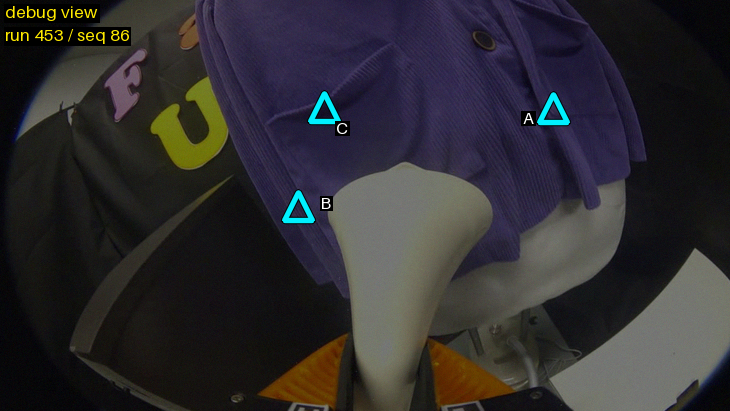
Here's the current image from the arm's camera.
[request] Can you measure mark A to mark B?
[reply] 26.0 cm.
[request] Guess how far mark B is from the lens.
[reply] 24.7 cm.
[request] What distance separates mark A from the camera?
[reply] 17.4 cm.
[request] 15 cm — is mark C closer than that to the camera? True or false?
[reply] False.
